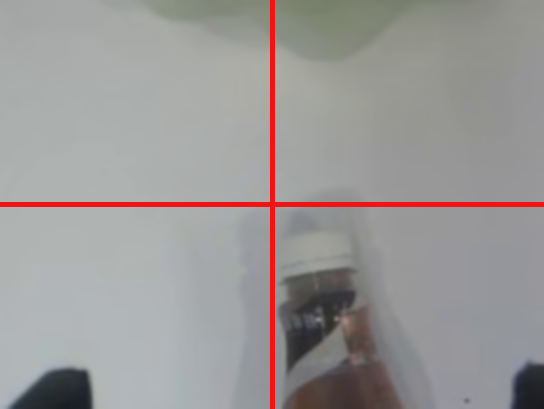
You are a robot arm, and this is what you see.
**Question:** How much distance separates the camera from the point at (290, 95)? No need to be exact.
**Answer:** 44 cm

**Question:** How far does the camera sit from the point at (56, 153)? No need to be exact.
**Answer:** 43 cm

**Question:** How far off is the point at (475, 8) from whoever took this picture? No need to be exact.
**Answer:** 45 cm

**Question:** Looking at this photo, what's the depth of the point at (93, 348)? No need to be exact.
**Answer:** 42 cm

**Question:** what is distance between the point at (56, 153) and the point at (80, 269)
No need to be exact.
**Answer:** 5 cm

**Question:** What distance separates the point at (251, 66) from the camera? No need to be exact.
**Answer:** 44 cm

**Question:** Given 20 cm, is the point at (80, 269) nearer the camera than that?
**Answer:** no

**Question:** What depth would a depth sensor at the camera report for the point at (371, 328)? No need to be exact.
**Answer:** 43 cm

